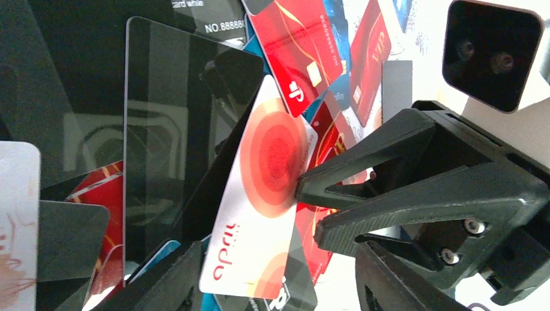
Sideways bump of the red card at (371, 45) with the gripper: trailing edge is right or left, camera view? left
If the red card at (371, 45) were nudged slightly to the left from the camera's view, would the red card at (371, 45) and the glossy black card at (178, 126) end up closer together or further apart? closer together
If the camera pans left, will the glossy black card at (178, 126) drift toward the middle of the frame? yes
